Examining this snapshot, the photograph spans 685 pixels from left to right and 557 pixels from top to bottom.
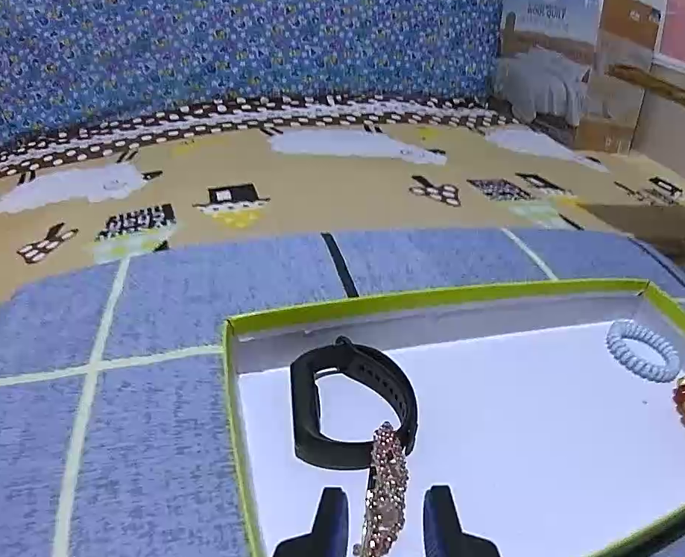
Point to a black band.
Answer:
[353, 402]

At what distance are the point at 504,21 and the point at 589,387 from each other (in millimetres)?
1422

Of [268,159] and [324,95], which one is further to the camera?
[324,95]

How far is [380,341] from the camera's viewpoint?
0.769 feet

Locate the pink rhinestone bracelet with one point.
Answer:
[386,501]

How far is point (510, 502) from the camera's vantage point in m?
0.159

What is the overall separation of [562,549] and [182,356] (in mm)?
206

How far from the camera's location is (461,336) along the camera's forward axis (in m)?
0.248

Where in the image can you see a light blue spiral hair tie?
[642,350]

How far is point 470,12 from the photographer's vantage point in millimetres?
1261

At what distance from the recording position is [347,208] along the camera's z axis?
602 millimetres

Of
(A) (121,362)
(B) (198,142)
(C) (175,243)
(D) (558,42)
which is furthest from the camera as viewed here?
(D) (558,42)

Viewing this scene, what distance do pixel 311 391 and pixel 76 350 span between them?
0.152 metres

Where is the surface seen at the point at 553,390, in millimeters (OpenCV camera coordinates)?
(111, 55, 217)

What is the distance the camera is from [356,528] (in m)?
0.149

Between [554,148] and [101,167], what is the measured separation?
3.468 feet

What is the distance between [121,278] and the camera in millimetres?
305

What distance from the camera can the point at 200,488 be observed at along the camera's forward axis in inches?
6.46

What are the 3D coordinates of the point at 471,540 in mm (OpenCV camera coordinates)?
(27, 55, 83)

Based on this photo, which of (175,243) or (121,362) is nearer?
(121,362)
